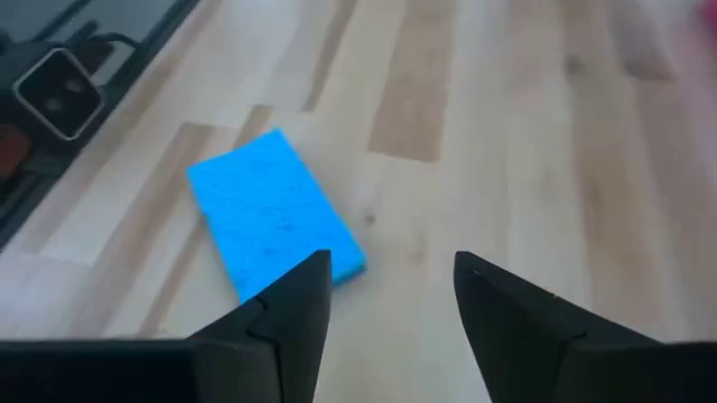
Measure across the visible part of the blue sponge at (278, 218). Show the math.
Real span ≈ 6.6 cm
Endpoints: (217, 246), (325, 198)
Span in pixels = √((325 − 217)² + (246 − 198)²) = 118 px
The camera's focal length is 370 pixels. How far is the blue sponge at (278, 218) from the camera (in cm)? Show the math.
Distance from the camera = focal length × real span ÷ span in pixels = 370 × 6.6 ÷ 118 = 20.7 cm
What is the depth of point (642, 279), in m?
0.198
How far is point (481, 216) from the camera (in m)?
0.222
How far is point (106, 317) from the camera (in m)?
0.196
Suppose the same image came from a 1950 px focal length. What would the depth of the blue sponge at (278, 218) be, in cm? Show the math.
Distance from the camera = focal length × real span ÷ span in pixels = 1950 × 6.6 ÷ 118 = 109.1 cm
